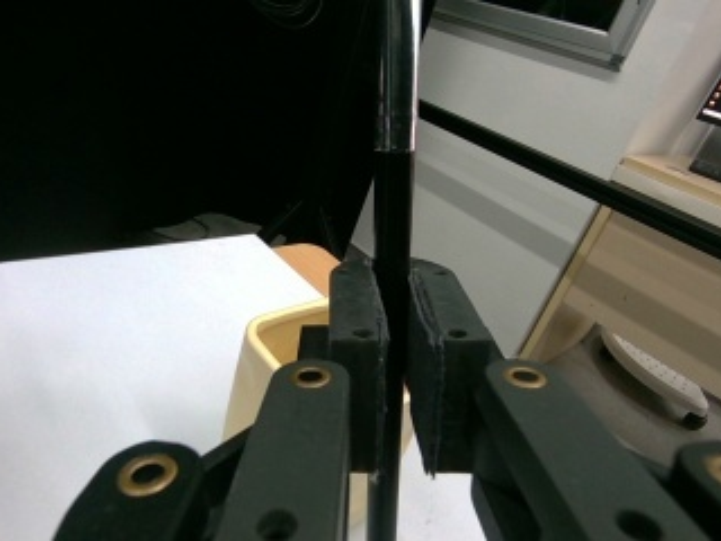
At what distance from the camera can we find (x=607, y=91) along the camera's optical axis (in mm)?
1190

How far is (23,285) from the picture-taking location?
37.8cm

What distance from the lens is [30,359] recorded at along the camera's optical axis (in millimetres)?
318

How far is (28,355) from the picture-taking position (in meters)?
0.321

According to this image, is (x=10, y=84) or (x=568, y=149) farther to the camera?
(x=568, y=149)

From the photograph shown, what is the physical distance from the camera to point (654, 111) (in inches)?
46.58

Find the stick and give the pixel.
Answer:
(393, 170)

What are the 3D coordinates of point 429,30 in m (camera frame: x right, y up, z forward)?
(0.211, 0.736, 1.503)

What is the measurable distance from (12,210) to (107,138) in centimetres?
29.0

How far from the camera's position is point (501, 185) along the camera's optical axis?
143.5cm

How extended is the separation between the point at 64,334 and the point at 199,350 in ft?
0.313

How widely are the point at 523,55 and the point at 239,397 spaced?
1.337 metres

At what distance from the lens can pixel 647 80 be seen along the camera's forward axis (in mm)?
1135

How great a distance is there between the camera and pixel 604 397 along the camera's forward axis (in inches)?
63.82

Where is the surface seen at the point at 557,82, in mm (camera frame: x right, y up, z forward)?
(505, 482, 1264)

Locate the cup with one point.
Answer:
(280, 348)

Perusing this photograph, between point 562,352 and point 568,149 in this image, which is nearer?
point 568,149

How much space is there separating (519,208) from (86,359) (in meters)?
1.273

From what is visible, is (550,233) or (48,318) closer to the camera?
(48,318)
